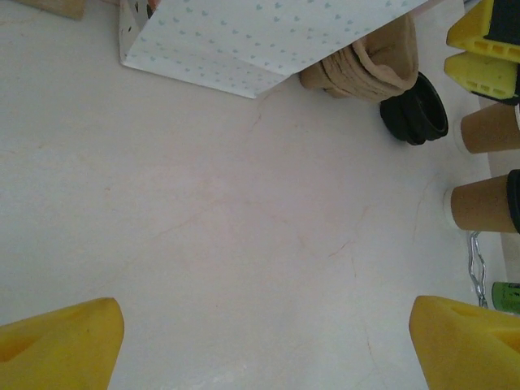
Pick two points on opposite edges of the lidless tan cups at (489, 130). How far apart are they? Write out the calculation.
Real size ≈ 7.0 cm
Endpoints: (487, 107), (492, 151)
Size in the image = sqrt((492 - 487)^2 + (151 - 107)^2) = 44 px
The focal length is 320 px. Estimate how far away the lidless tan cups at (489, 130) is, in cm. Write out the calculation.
Distance from the camera = focal length * real size / size in the image = 320 * 7.0 / 44 = 50.9 cm
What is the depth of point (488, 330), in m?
0.068
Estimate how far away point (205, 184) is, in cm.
24.4
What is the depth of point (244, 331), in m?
0.246
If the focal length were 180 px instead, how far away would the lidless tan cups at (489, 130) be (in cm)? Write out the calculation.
Distance from the camera = focal length * real size / size in the image = 180 * 7.0 / 44 = 28.6 cm
